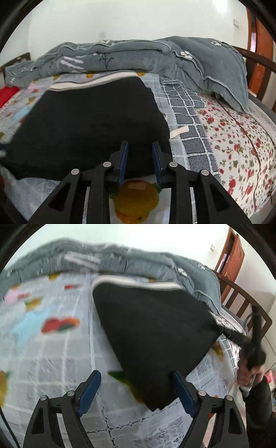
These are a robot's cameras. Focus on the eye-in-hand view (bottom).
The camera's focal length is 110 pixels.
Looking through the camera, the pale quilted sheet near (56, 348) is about 12.5 cm away.
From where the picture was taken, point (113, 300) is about 17.7 cm away.
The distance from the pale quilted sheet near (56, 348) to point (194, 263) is 88.8 cm.
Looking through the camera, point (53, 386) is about 9.0 cm away.
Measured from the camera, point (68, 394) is 6.5 cm away.
